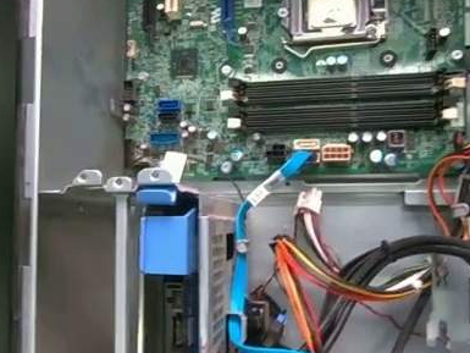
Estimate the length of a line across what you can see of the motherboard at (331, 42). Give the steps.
True size ~ 24.6 cm
Opposite edges: (127, 42), (464, 42)
Size in the image = 464 - 127 = 337 px
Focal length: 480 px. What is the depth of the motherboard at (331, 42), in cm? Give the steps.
Depth = focal length * true size / size in the image = 480 * 24.6 / 337 = 35.0 cm
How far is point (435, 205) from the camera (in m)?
0.315
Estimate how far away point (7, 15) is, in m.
0.229
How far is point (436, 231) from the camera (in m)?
0.336
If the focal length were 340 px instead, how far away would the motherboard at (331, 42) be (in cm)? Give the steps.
Depth = focal length * true size / size in the image = 340 * 24.6 / 337 = 24.8 cm
